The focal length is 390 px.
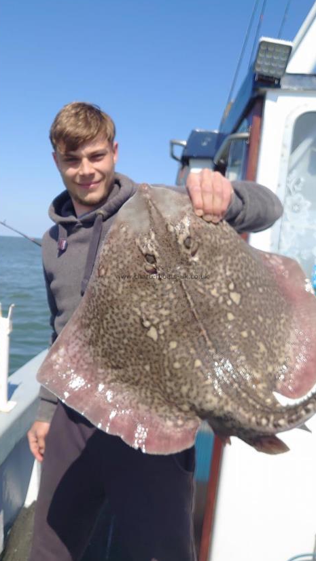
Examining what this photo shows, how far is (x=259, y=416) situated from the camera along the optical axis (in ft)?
5.21

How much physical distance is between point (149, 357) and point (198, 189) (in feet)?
2.71

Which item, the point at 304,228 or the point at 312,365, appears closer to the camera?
the point at 312,365

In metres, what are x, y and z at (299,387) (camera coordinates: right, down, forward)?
(0.62, 0.47, 1.71)

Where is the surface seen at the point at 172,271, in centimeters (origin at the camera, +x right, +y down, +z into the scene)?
(7, -4, 177)

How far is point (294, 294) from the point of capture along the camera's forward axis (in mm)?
1922

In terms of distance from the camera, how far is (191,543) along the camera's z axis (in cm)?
235

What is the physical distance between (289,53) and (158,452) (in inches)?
106

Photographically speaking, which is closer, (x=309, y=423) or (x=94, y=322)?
(x=94, y=322)

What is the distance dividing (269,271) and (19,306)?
19.3 m

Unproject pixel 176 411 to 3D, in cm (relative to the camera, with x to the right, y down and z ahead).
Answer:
(8, 59, 175)

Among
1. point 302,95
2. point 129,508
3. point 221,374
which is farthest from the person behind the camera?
point 302,95

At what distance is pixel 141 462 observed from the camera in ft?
7.50

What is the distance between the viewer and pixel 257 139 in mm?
3069

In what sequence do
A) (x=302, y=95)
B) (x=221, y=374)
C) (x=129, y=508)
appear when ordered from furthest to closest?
1. (x=302, y=95)
2. (x=129, y=508)
3. (x=221, y=374)

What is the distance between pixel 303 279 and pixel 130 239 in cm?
89

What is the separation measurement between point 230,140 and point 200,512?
367 centimetres

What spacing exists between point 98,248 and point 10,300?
20424 millimetres

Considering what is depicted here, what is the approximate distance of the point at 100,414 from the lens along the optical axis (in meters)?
1.79

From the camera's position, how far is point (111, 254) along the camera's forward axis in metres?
1.86

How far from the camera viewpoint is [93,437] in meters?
2.43

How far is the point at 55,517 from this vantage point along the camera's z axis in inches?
102

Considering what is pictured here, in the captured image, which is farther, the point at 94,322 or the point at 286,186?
the point at 286,186
